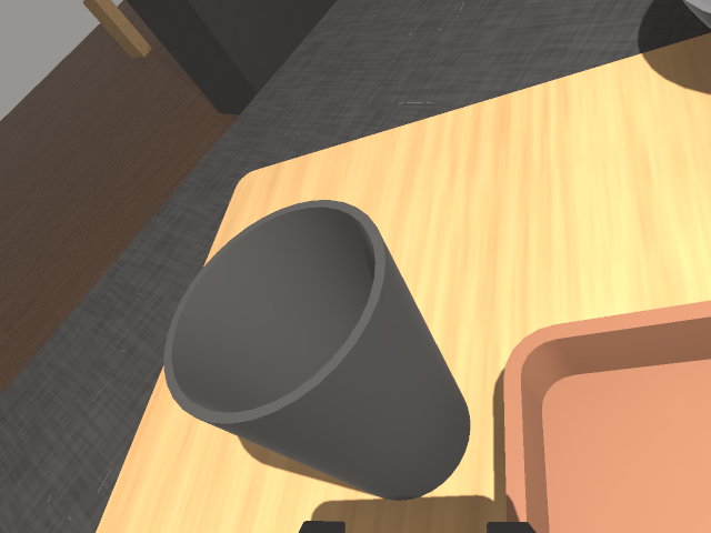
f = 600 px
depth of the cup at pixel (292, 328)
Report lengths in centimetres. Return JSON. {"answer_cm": 22.1}
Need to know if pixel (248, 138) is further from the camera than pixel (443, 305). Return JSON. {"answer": true}
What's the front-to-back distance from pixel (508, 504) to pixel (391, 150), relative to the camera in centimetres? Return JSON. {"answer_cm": 18.0}
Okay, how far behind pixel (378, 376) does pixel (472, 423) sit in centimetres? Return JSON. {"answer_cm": 6.5}
